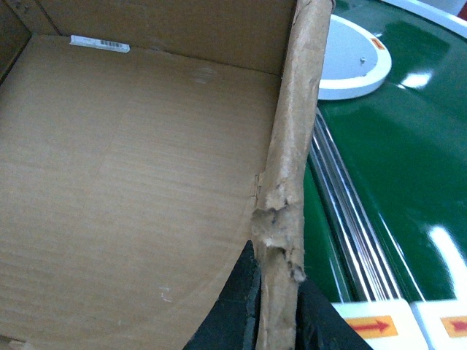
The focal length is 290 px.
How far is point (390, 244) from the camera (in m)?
0.466
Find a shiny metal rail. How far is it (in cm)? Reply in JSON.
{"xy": [347, 219], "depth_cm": 50.0}
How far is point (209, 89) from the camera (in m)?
0.309
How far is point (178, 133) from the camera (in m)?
0.290
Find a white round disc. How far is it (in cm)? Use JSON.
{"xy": [353, 62], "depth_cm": 99.1}
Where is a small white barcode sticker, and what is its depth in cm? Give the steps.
Location: (100, 44)
Edges: (70, 39), (130, 49)
Apparent size = √((130 - 70)² + (49 - 39)²) = 61 px
Physical size ≈ 7.0 cm
Depth = focal length · physical size / apparent size = 290 · 7.0 / 61 = 33.3 cm
